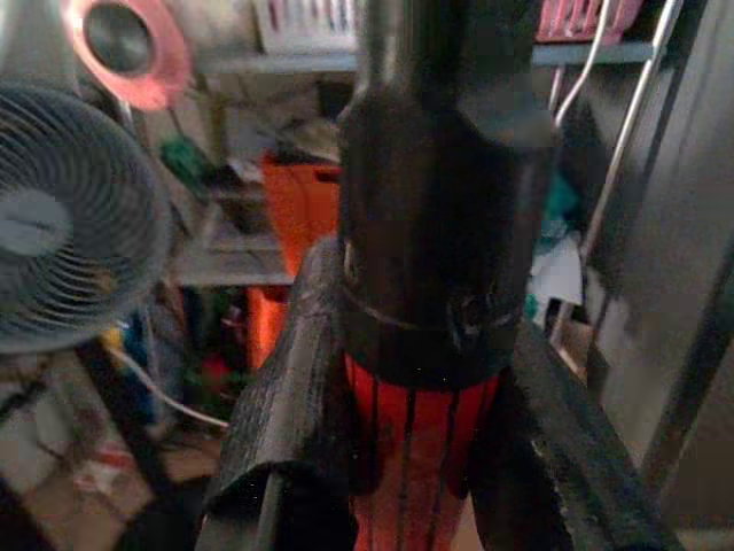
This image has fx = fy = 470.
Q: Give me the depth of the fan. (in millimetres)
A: 445 mm.
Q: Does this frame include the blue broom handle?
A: Nope.
